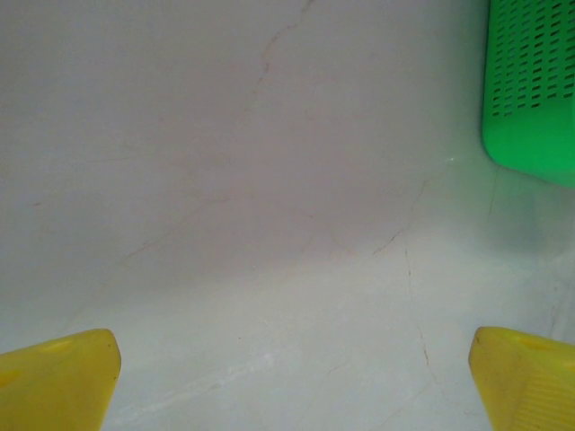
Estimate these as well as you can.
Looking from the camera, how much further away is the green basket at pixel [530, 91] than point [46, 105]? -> 137 millimeters
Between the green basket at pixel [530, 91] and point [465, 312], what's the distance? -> 201 millimeters
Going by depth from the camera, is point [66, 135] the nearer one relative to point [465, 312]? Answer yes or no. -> yes
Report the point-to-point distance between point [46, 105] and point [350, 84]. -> 185 millimeters
